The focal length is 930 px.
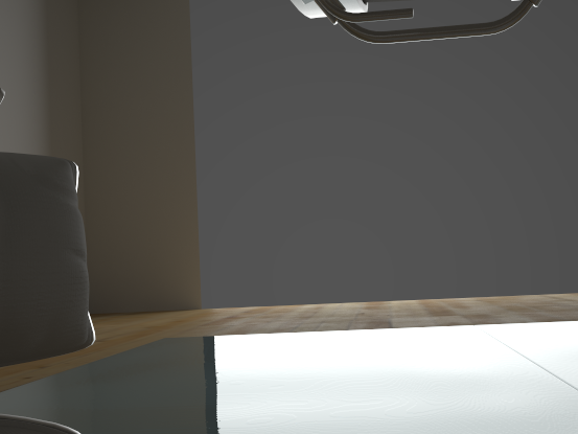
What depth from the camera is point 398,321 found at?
368 cm

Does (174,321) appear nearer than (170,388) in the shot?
No

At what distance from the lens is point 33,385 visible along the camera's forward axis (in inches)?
79.2

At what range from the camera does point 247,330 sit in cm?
353

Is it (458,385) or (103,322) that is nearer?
(458,385)

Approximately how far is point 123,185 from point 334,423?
4.91 m

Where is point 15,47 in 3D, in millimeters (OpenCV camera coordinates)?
(-1465, -906, 5067)

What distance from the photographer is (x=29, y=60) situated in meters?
5.27

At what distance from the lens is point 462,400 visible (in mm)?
1483

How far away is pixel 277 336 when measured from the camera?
3.16m

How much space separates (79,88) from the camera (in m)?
6.14

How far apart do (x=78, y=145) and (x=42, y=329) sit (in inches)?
223

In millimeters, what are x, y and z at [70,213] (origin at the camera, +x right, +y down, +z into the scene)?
(-128, -2, 551)

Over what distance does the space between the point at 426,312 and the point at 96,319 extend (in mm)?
1920

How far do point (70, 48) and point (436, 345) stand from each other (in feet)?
13.7

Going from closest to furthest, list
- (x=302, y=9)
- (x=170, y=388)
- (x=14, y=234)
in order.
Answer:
(x=302, y=9)
(x=14, y=234)
(x=170, y=388)

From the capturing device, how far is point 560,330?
280 cm

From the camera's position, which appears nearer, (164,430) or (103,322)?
(164,430)

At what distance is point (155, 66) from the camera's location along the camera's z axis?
20.0ft

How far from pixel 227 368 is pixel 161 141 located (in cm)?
406

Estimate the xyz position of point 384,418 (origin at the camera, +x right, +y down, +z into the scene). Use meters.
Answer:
(0.14, 0.29, 1.34)

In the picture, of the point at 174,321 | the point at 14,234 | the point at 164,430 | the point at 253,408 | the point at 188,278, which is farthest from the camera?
the point at 188,278

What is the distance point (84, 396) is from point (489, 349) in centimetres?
104
